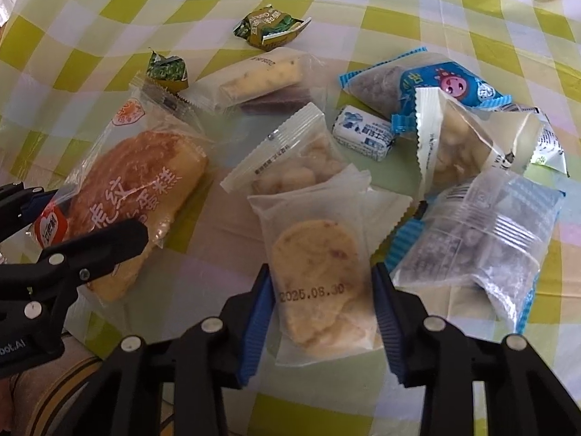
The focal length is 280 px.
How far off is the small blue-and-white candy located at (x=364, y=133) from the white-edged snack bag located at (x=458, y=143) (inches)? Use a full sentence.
distance from the white-edged snack bag located at (x=458, y=143) to the small blue-and-white candy located at (x=364, y=133) is roughly 2.1 in
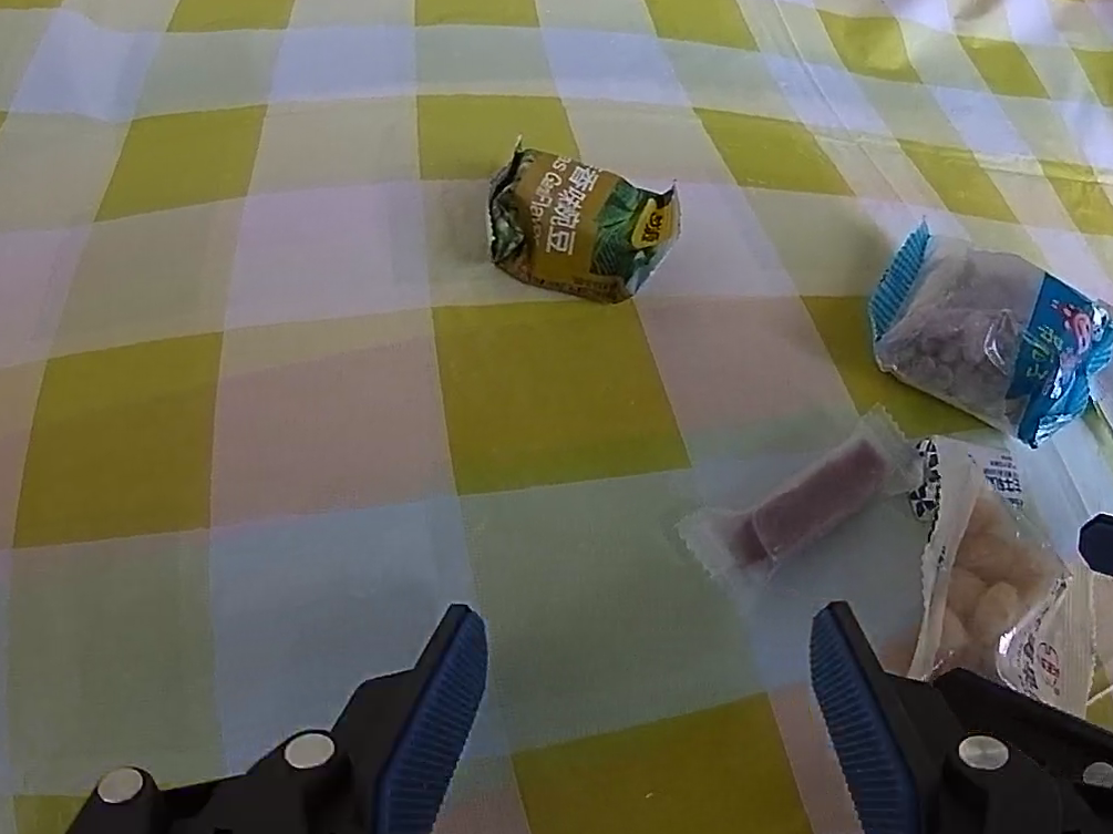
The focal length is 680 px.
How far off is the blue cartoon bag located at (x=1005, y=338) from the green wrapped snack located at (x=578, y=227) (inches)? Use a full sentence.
distance from the green wrapped snack located at (x=578, y=227) to the blue cartoon bag located at (x=1005, y=338) is roughly 4.8 in
